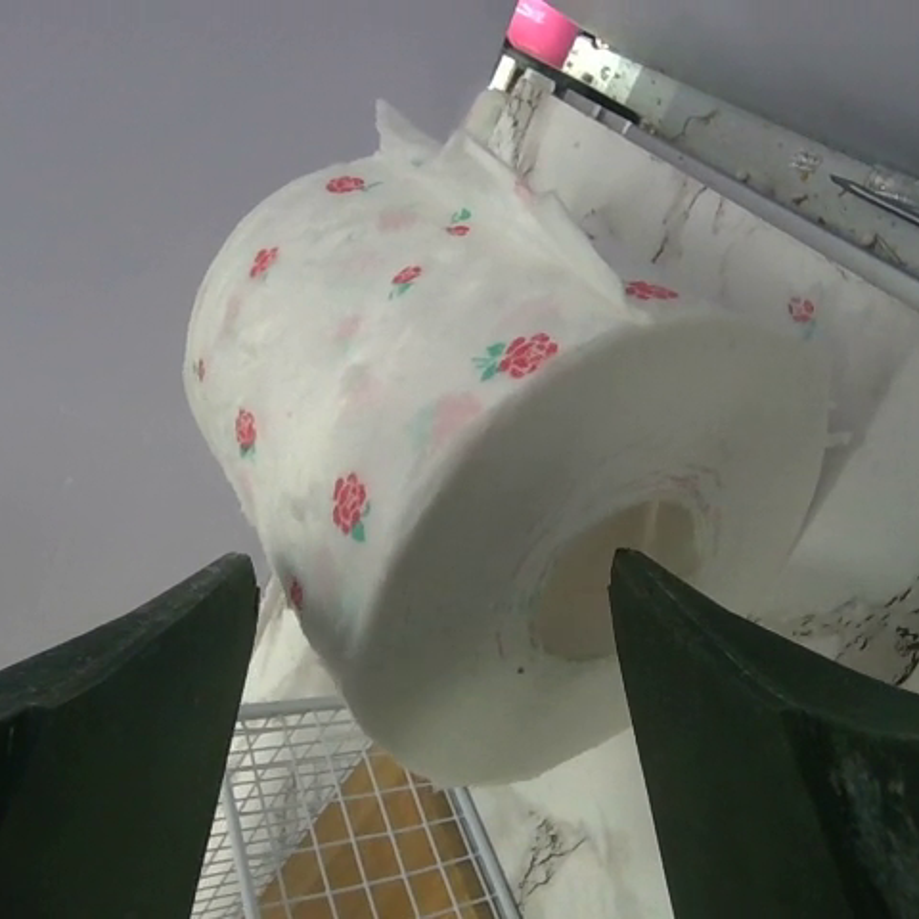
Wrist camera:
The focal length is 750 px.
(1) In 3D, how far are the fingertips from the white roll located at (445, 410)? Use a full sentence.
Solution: The gap between the jaw tips and the white roll located at (445, 410) is about 5.0 centimeters.
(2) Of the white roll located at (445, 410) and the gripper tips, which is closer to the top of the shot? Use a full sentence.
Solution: The white roll located at (445, 410) is nearer the top of the shot than the gripper tips.
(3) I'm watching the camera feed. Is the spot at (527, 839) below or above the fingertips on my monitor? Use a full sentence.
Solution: In the photo, the spot at (527, 839) is below the fingertips.
